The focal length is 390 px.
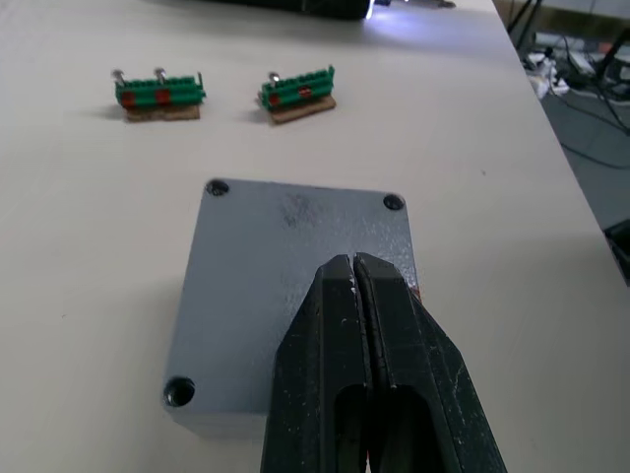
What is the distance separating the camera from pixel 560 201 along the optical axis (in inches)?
8.99

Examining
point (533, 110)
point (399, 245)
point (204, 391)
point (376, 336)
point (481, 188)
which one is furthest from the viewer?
point (533, 110)

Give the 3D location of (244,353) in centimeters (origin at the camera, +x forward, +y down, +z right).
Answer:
(10.0, 3.1, -1.8)

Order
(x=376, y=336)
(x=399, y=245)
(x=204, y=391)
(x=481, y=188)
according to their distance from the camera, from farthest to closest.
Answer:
1. (x=481, y=188)
2. (x=399, y=245)
3. (x=204, y=391)
4. (x=376, y=336)

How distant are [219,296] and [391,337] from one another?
2.35 inches

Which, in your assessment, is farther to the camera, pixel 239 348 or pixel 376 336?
pixel 239 348

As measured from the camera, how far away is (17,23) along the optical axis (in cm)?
26.5

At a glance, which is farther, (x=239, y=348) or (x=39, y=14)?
(x=39, y=14)

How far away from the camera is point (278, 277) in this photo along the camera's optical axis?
0.371 ft

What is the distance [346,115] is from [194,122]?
0.311 ft

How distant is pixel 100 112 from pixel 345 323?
0.22 meters

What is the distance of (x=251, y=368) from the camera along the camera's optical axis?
98mm

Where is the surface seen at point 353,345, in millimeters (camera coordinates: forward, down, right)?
(63, 18, 6)

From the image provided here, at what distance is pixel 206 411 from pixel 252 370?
0.047 feet

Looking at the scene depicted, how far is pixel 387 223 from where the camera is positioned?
5.13 inches

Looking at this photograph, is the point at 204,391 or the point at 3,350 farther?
the point at 3,350

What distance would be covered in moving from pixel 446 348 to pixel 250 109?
0.21m

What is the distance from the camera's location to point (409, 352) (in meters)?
0.06

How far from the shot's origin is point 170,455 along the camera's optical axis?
0.13 meters

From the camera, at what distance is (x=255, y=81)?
0.26 m

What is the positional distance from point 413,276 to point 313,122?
0.15 metres

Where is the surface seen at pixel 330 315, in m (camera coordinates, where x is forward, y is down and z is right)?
(0.069, 0.014, 0.003)

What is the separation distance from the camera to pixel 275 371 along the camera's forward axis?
0.06 meters
